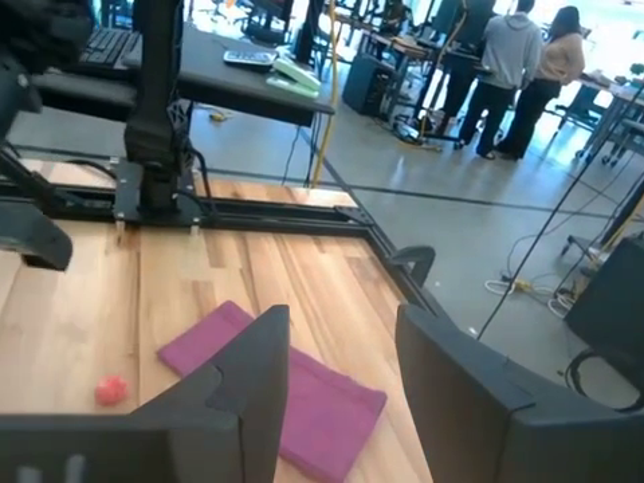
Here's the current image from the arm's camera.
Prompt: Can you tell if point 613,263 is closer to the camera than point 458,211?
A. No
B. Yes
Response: B

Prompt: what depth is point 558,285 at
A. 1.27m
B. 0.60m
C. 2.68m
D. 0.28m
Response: C

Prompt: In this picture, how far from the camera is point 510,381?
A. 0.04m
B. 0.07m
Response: B

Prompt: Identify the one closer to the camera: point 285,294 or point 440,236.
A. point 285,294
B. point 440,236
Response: A

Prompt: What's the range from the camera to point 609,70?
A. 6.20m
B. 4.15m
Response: B

